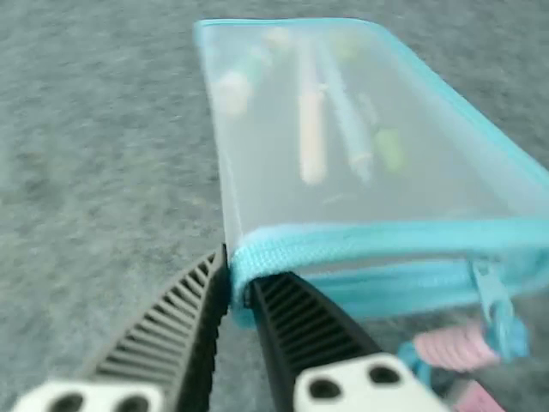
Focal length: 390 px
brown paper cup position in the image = Brown paper cup not found
pouch position in the image = x=343, y=146
depth reading for pixel x=321, y=186 = 19 cm
